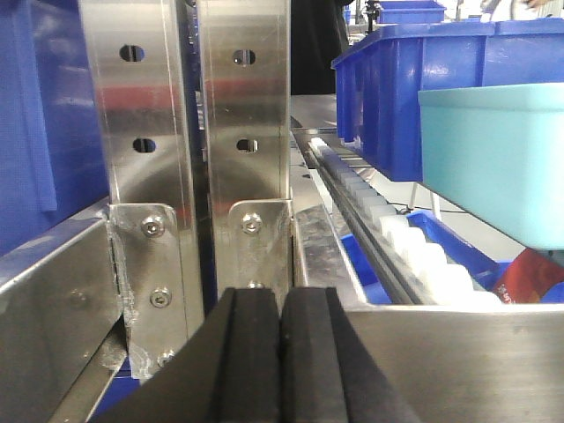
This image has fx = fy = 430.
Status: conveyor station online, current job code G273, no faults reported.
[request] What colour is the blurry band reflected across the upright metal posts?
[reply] The reflected band is a dull red.
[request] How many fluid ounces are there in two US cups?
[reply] There are 16 US fluid ounces in two US cups.
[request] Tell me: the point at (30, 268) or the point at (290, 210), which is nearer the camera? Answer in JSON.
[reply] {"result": "point at (30, 268)"}
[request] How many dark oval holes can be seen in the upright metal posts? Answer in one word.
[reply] Four
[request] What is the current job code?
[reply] The current job code is G273.
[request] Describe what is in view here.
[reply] A shiny metal frame with two upright posts stands on the left, beside a track of white rollers that runs away from the camera. Blue plastic bins are in the background and a light teal bin is on the right. Dark gripper fingers show at the bottom of the photo.
